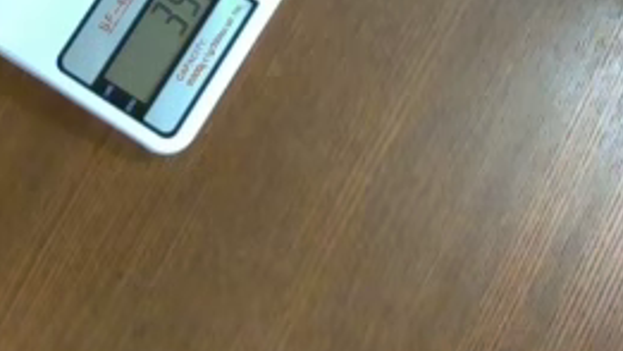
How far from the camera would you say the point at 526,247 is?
0.346 metres

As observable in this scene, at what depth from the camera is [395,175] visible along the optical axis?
338mm

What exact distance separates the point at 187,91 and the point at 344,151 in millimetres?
72

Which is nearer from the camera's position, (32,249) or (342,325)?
(32,249)

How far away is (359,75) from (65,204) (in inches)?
5.31

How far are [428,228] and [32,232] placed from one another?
0.536 ft

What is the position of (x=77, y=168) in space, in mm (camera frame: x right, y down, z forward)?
(-97, -3, 311)

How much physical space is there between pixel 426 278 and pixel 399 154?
0.170ft

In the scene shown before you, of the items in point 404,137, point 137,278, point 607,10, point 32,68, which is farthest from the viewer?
point 607,10

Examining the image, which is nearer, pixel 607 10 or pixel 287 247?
pixel 287 247

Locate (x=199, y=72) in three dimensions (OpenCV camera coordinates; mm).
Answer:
(-45, -41, 309)

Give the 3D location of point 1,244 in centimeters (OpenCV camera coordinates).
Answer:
(-12.6, 2.9, 30.2)

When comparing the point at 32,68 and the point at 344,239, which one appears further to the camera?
the point at 344,239

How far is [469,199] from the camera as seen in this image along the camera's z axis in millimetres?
343

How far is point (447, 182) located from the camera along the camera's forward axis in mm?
342

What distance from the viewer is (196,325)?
315 millimetres

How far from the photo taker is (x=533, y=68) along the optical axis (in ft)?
1.163

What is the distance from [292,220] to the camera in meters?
0.327

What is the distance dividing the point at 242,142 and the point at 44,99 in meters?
0.085

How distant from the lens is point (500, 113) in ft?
1.147

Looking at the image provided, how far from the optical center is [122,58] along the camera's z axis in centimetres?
30.0

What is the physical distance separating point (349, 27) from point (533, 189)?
3.99 inches

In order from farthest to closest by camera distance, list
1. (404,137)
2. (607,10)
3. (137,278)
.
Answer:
(607,10)
(404,137)
(137,278)
